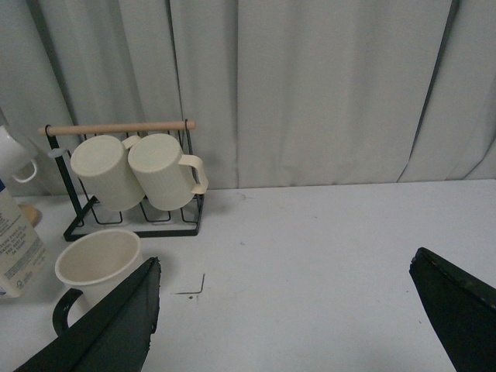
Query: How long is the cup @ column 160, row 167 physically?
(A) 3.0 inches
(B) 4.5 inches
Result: (B) 4.5 inches
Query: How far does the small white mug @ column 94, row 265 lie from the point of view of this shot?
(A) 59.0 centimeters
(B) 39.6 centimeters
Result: (B) 39.6 centimeters
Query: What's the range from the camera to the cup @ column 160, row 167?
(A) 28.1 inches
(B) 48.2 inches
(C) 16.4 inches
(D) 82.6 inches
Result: (C) 16.4 inches
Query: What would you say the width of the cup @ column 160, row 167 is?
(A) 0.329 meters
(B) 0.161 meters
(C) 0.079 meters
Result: (C) 0.079 meters
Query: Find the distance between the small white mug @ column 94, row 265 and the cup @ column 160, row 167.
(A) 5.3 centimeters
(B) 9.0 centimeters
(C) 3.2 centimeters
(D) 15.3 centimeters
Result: (D) 15.3 centimeters
